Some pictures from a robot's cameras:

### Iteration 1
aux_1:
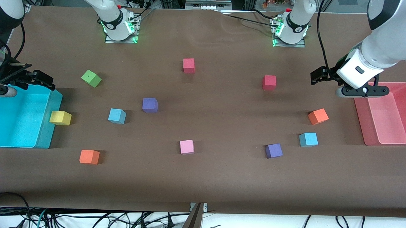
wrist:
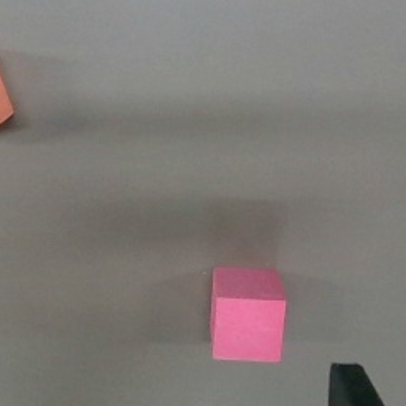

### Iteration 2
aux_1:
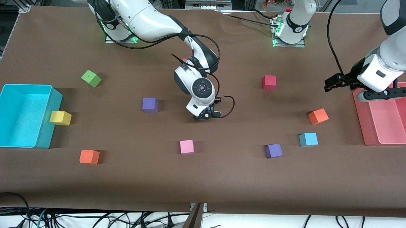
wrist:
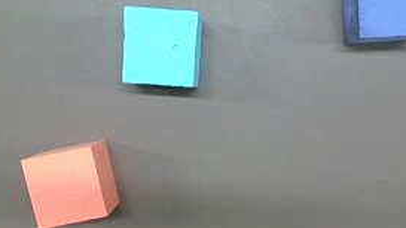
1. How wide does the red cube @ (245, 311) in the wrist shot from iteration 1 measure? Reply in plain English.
Something like 2.4 in.
